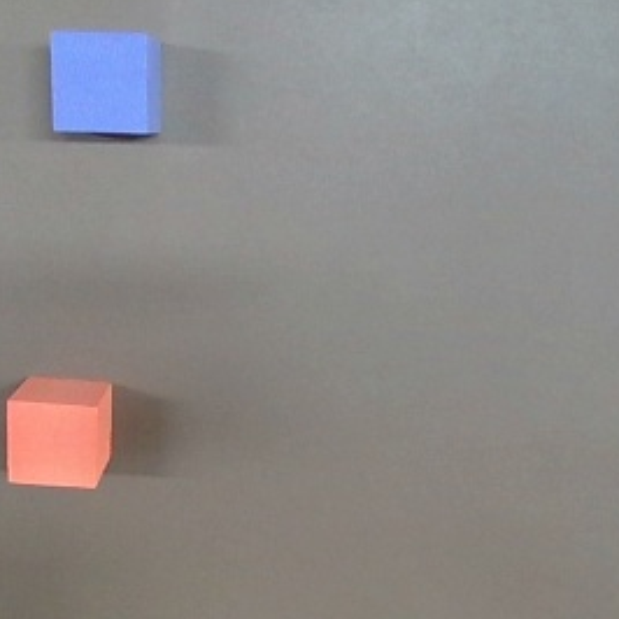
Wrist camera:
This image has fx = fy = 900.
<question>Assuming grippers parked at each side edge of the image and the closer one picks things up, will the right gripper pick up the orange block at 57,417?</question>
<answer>no</answer>
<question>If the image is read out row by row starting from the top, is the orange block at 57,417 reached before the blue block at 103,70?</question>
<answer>no</answer>
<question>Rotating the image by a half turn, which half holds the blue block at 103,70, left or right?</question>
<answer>right</answer>
